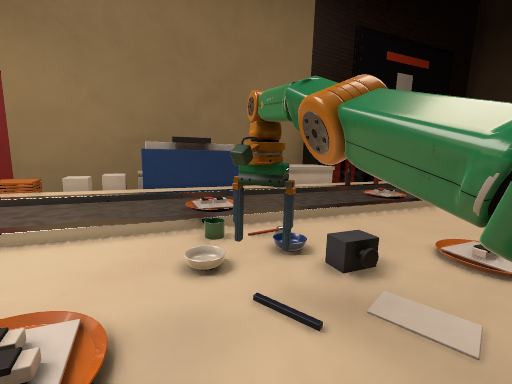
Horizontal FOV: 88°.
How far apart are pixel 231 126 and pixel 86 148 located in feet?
4.418

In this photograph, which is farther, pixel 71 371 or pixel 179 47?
pixel 179 47

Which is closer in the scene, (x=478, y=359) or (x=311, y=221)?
(x=478, y=359)

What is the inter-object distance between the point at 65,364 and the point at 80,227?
57.0 centimetres

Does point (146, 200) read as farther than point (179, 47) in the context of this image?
No

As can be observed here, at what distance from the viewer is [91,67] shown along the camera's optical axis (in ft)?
7.280

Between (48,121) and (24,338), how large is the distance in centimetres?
240.1

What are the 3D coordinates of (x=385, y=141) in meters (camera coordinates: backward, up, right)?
(-0.185, 0.035, 0.091)

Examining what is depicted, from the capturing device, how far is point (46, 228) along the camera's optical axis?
0.788 metres

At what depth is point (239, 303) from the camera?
0.504 metres

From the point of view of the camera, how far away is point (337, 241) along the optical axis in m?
0.652

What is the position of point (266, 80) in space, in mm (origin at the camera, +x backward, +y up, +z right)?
(-2859, 1207, 114)

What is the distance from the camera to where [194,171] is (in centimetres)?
193.9

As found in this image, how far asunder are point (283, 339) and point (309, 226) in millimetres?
644

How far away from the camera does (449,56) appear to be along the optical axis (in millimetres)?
3891

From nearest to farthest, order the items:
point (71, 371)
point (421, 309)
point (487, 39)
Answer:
point (71, 371) < point (421, 309) < point (487, 39)

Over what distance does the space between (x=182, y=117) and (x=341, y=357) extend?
2539 millimetres

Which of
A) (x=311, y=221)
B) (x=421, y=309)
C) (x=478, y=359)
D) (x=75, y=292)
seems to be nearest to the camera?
(x=478, y=359)

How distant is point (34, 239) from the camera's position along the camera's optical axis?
2.503 ft

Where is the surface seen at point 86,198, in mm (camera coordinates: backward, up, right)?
(-1292, -32, -829)

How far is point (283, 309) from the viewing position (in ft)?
1.547

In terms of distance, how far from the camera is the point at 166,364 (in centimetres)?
35.9

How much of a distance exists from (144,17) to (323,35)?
1.925 meters
